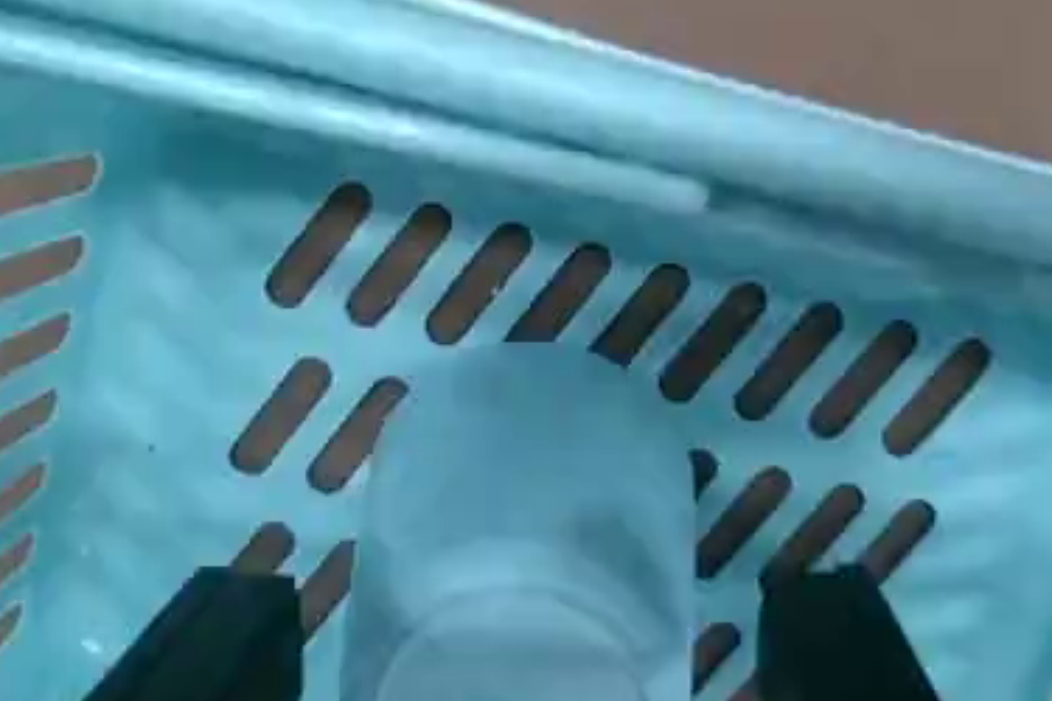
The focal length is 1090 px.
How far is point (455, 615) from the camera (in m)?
0.166
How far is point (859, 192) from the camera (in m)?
0.091
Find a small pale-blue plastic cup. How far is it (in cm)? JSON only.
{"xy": [520, 607], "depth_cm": 16.6}
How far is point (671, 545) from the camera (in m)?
0.201
